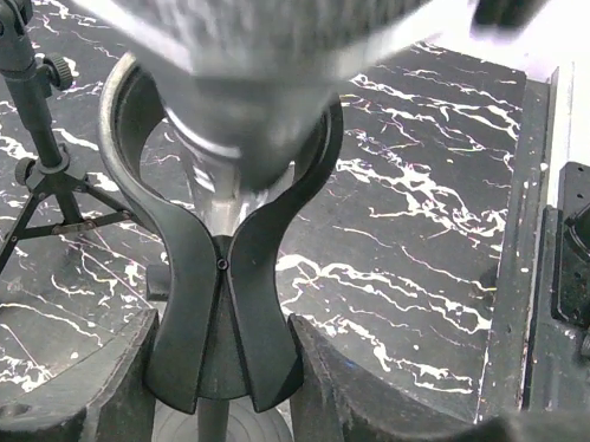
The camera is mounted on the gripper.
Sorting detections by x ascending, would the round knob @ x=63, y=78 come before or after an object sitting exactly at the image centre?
before
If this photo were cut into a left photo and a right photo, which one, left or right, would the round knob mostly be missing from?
right
